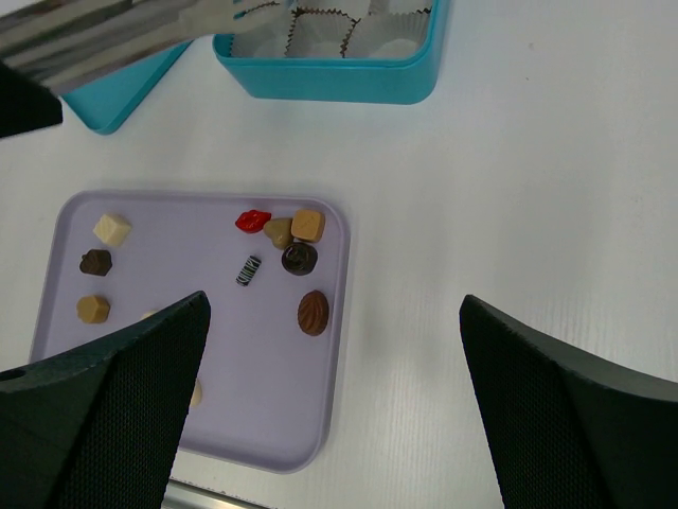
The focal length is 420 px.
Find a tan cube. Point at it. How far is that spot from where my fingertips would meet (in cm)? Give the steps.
Where the fingertips would meet: at (332, 304), depth ≈ 14.9 cm
Tan cube: at (309, 222), depth ≈ 34.2 cm
Ahead = object depth - fingertip depth = 34.2 - 14.9 = 19.3 cm
Right of the fingertips ≈ -2.2 cm
Down from the fingertips ≈ -4.4 cm
Straight-line distance = √(ahead² + right² + down²) = √(19.3² + (-2.2)² + (-4.4)²) = 19.9 cm
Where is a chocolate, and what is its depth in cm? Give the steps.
Pixel: (300, 257)
Edge pixels: (282, 259), (317, 259)
Size in the image = 317 - 282 = 35 px
True size ≈ 2.8 cm
Depth = focal length × true size / size in the image = 420 × 2.8 / 35 = 33.6 cm
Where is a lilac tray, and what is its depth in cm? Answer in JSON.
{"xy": [267, 373], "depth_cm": 34.3}
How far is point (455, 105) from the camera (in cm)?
33.9
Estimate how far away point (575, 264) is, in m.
0.30
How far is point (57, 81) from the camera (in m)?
0.18
